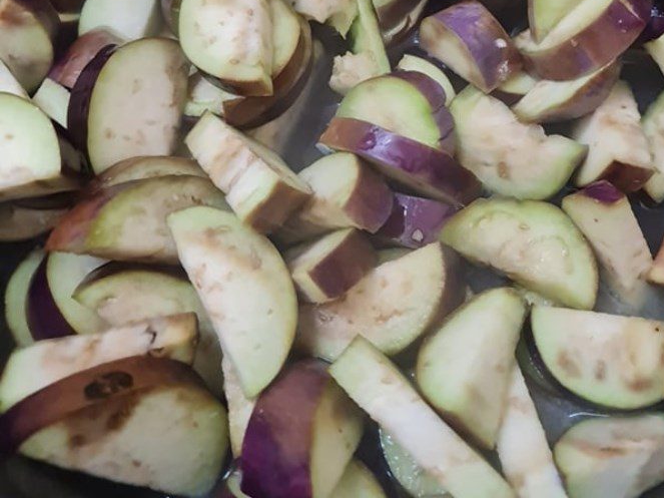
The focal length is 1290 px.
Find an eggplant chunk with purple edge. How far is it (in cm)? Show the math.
Pixel: (238, 291)
Edges: (200, 206), (276, 373)
Span in pixels = sqrt((276 - 200)^2 + (373 - 206)^2) = 183 px
True span: about 5.7 cm
Distance from the camera = focal length * true span / span in pixels = 1290 * 5.7 / 183 = 40.2 cm
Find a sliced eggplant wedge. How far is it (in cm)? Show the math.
Pixel: (386, 306)
Edges: (299, 346), (458, 272)
Span in pixels = sqrt((458 - 299)^2 + (346 - 272)^2) = 175 px
True span: about 5.7 cm
Distance from the camera = focal length * true span / span in pixels = 1290 * 5.7 / 175 = 42.0 cm
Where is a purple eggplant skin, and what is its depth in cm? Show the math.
Pixel: (404, 159)
Edges: (329, 125), (480, 193)
Span in pixels = sqrt((480 - 329)^2 + (193 - 125)^2) = 166 px
True span: about 5.5 cm
Distance from the camera = focal length * true span / span in pixels = 1290 * 5.5 / 166 = 42.7 cm
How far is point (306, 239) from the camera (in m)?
0.441
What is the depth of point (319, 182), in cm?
43.5
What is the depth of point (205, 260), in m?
0.405
